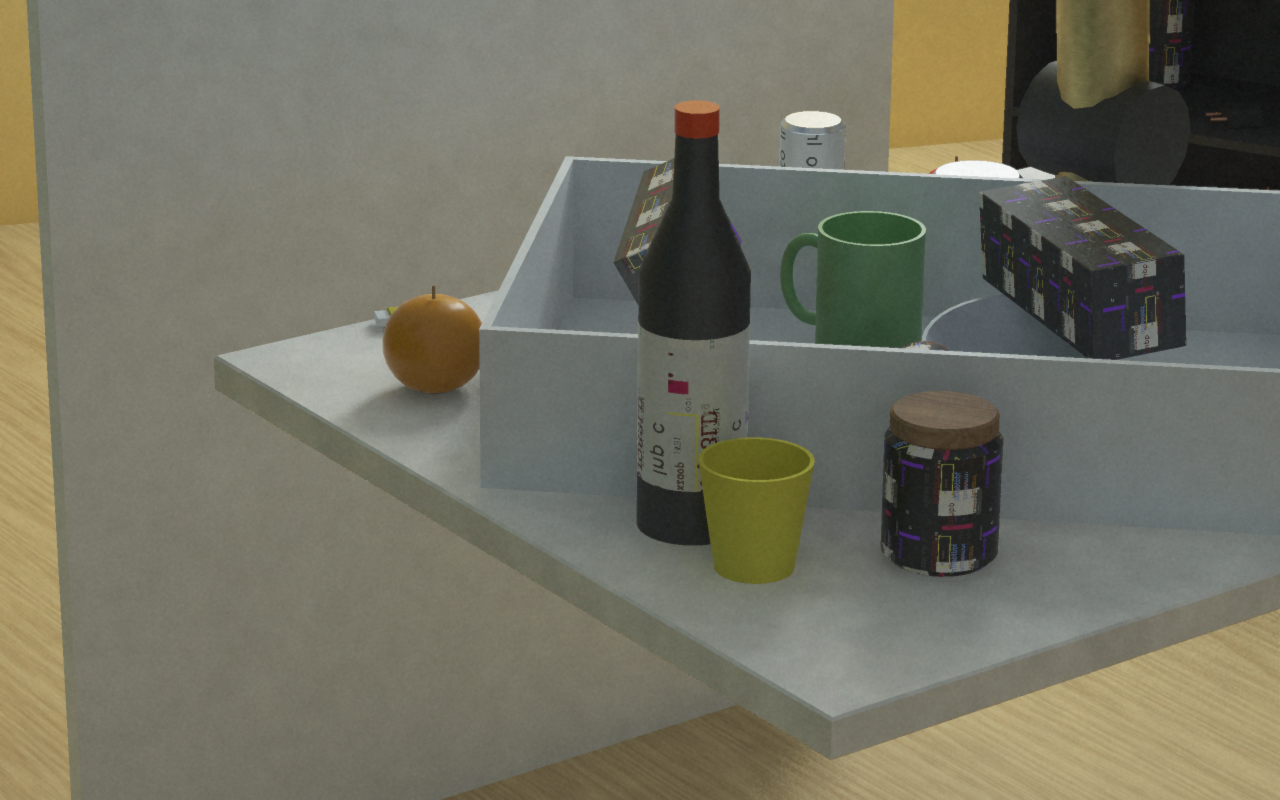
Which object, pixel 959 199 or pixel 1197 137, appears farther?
pixel 1197 137

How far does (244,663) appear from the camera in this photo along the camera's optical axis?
324.0cm

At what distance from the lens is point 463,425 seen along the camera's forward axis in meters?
2.69

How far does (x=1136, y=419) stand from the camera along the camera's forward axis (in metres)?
2.49

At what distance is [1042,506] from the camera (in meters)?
2.52

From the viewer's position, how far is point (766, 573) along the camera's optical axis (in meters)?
2.42

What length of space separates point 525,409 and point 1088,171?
59.6cm

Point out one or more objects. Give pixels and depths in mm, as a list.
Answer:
- box (1083, 269): 2587 mm
- mug (863, 279): 2740 mm

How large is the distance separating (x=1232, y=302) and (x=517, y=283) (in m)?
0.60

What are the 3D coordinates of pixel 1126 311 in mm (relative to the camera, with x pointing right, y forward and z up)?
(348, 2594, 63)

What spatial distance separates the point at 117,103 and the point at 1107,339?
0.88m

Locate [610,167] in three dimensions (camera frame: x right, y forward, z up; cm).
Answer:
(-2.3, 289.1, 18.5)

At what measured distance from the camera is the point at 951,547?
2425 millimetres

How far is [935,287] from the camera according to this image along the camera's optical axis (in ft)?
9.49

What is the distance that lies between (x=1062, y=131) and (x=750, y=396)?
0.51 m

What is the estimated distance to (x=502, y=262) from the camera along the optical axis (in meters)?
3.27

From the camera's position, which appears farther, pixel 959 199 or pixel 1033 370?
pixel 959 199
